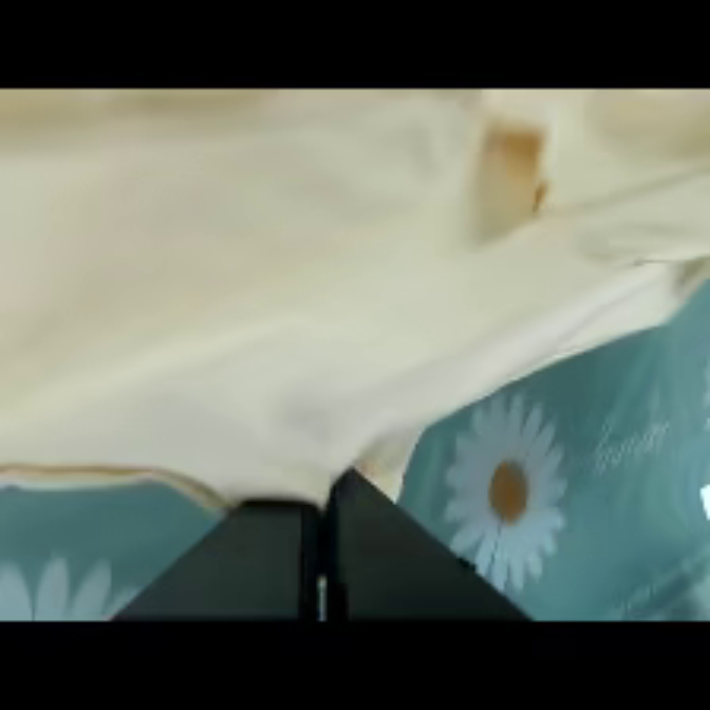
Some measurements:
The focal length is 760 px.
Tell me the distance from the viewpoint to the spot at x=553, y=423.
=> 21.6 inches
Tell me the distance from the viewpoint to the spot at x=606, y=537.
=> 22.8 inches
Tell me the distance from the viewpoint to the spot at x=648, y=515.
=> 24.0 inches
